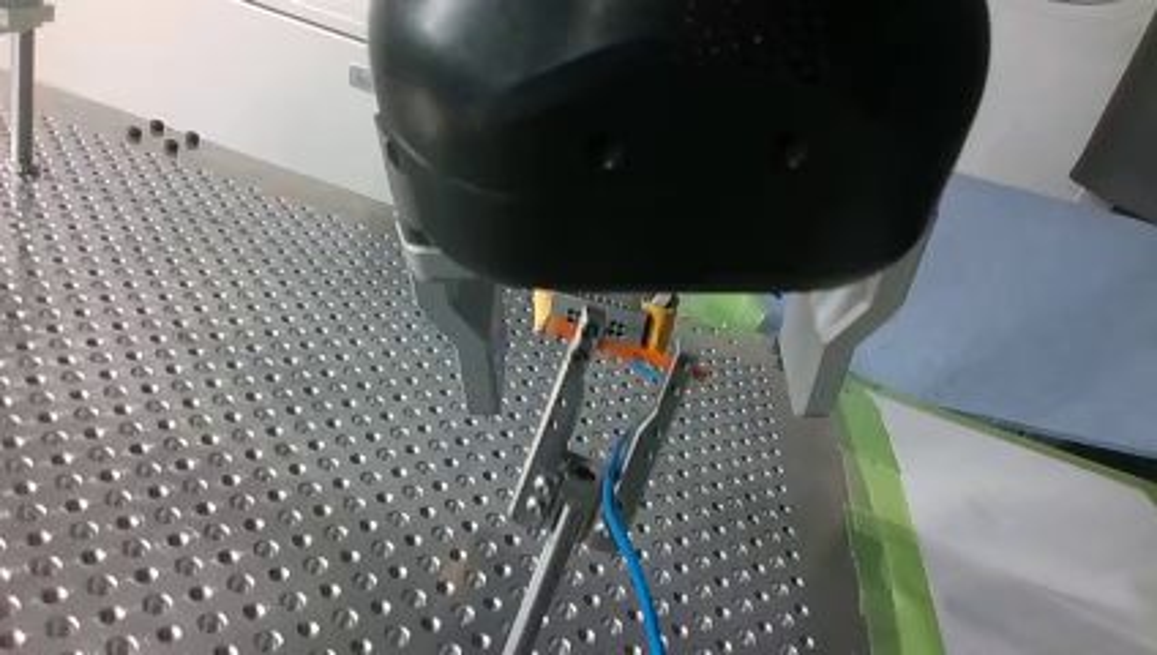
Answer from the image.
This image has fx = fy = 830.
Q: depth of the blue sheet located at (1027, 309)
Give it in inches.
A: ~32.7 inches
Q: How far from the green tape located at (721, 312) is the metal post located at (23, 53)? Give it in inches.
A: ~20.4 inches
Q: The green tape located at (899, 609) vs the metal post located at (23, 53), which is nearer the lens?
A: the green tape
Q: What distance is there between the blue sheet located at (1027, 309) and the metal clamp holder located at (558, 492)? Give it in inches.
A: ~30.0 inches
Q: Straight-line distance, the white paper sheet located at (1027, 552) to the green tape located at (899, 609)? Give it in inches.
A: ~6.3 inches
